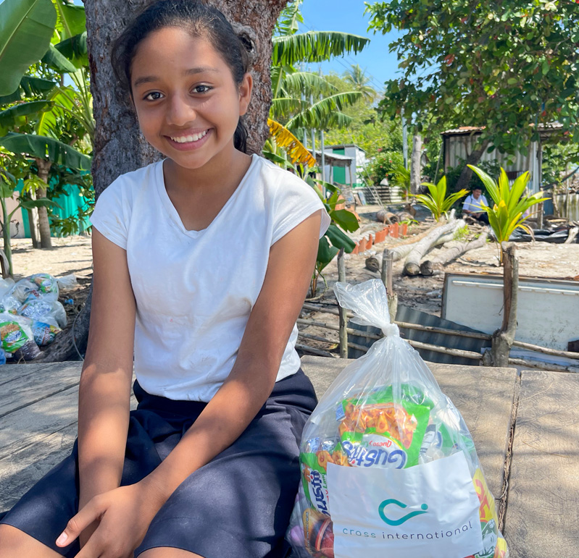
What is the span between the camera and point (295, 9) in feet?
35.0

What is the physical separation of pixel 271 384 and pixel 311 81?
11.0 m

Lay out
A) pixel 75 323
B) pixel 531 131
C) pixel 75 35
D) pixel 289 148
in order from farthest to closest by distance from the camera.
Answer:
pixel 289 148 > pixel 75 35 > pixel 531 131 > pixel 75 323

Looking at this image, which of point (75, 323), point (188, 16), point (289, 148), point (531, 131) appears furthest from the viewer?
point (289, 148)

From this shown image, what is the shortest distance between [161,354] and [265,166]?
1.80ft

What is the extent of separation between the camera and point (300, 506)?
39.9 inches

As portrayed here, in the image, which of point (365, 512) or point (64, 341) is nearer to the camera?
point (365, 512)

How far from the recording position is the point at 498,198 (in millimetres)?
8141

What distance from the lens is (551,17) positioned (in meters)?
4.52

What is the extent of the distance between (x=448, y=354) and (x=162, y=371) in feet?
9.92

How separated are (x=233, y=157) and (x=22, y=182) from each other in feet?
43.0

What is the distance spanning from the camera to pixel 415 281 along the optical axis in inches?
313

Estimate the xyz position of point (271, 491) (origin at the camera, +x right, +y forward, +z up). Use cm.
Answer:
(-3, 101, -40)

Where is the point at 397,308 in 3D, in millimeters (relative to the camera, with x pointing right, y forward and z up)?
(823, 4051, -227)

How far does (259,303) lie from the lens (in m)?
1.22

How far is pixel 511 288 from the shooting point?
12.7 feet

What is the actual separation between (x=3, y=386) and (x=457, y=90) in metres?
4.71

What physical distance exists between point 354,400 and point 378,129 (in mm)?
42201

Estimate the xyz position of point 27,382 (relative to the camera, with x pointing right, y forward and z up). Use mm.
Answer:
(-1159, 2348, -458)

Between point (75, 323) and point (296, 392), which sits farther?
point (75, 323)

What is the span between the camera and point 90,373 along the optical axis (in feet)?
4.05

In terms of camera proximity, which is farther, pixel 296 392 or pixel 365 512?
pixel 296 392

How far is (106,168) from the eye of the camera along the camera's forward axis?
2.99 metres
